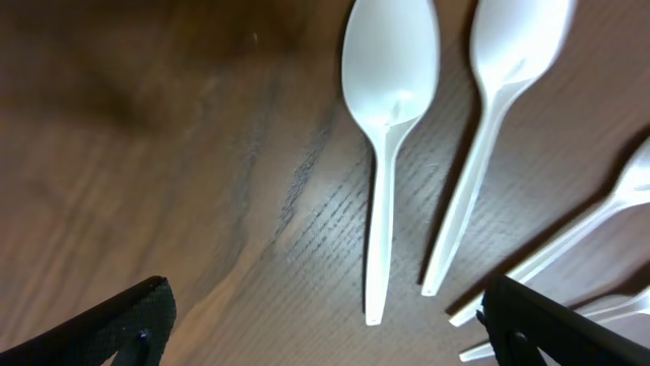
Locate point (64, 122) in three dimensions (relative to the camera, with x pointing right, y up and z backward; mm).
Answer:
(-98, 23, -124)

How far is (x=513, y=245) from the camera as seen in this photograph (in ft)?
0.56

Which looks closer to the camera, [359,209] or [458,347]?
[359,209]

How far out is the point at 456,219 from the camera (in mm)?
157

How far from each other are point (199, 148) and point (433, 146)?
0.10 metres

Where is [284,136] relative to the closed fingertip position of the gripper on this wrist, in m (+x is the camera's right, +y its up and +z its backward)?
(-0.015, 0.053, -0.040)

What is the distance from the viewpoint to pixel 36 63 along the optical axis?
0.377 feet

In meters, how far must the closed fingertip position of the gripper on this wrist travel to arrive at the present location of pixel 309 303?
0.09

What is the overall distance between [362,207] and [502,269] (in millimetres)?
91

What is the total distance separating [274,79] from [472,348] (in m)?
0.20

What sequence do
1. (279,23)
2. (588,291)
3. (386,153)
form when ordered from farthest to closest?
1. (588,291)
2. (386,153)
3. (279,23)

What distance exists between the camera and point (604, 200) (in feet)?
0.54

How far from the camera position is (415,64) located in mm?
123

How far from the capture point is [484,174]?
150 millimetres

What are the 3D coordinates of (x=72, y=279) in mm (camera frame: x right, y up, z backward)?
(-118, -46, -155)

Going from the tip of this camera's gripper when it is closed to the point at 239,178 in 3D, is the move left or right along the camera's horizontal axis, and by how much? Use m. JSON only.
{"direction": "left", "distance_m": 0.035}

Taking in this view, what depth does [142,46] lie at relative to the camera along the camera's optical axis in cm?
11.6

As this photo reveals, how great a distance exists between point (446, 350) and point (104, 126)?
0.717ft

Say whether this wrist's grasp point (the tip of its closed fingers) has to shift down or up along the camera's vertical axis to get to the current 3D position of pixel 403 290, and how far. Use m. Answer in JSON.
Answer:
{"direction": "down", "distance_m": 0.024}

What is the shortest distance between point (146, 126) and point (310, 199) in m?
0.07

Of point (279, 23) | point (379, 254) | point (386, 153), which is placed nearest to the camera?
point (279, 23)

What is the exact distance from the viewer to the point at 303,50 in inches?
4.77

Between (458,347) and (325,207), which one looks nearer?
(325,207)

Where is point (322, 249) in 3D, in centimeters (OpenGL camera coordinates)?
(0.0, -3.3, -16.1)

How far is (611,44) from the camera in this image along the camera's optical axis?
0.13 meters

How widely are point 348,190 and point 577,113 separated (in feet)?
0.34

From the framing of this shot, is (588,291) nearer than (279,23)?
No
